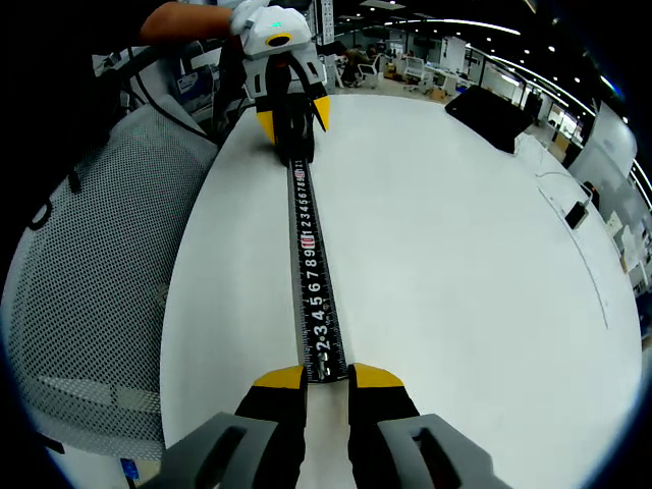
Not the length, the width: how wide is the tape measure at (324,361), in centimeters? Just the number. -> 2.5
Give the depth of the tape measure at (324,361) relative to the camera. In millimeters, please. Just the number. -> 115
